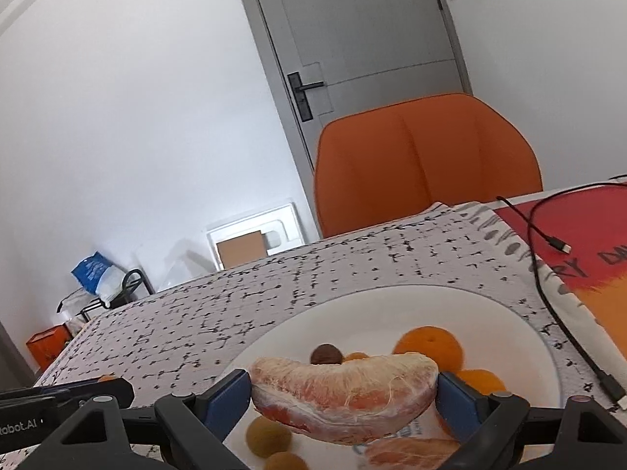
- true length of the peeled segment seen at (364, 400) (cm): 6.3
